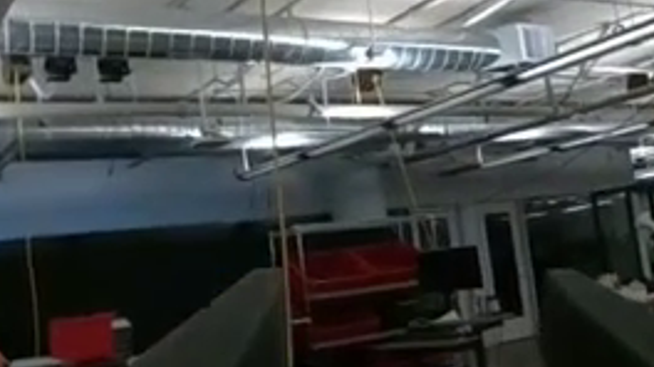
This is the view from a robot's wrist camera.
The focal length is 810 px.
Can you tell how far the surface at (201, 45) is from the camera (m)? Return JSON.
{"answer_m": 4.483}
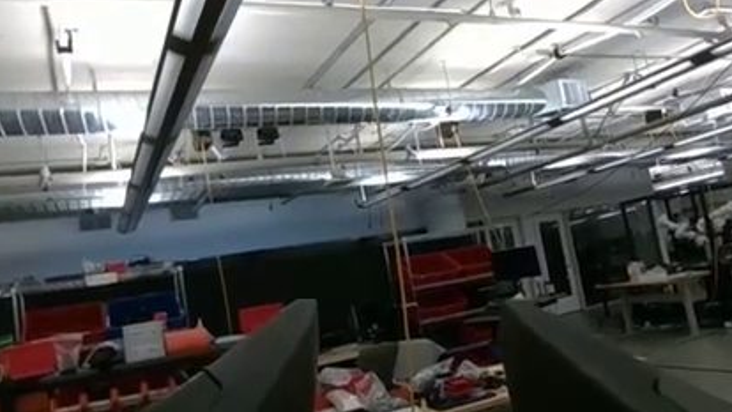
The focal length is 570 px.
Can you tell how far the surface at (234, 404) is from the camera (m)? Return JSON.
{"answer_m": 0.064}
